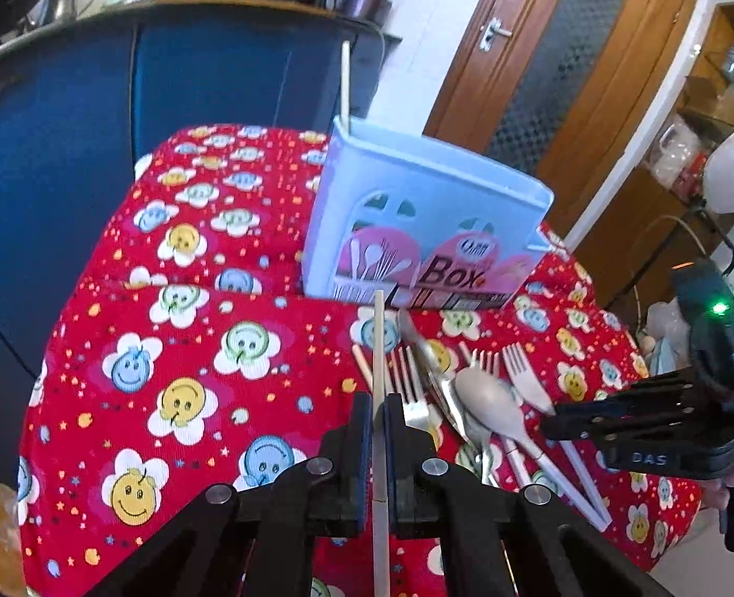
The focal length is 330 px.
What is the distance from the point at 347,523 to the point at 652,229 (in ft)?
4.432

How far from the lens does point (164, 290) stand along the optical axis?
0.620ft

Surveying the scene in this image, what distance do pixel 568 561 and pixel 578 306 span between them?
1.201ft

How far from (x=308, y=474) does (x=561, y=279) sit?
395 millimetres

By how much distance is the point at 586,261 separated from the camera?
123.9cm

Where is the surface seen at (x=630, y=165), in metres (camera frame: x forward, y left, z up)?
(1.006, -1.151, 0.615)

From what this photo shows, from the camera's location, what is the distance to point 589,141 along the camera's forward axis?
43.03 inches

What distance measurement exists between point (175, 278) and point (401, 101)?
4.872 ft

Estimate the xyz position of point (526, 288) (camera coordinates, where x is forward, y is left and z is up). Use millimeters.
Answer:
(351, -186, 14)

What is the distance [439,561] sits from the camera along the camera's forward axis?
125 millimetres

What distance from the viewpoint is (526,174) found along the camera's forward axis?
1325mm

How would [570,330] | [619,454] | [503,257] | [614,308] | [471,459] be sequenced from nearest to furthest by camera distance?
[619,454] < [471,459] < [503,257] < [570,330] < [614,308]

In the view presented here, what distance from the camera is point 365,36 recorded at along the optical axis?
3.047 feet

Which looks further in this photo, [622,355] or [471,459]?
[622,355]

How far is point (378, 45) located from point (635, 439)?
4.786ft

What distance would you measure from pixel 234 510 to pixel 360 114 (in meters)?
1.587

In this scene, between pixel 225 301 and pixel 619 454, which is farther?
pixel 225 301

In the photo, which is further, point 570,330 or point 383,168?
point 570,330

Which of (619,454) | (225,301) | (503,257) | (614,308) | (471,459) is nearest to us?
(619,454)

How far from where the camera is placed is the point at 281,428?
158 millimetres

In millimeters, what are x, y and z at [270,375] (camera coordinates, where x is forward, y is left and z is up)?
(177, 55, -43)

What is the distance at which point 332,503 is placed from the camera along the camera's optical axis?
0.067 metres

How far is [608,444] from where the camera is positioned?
0.410 ft
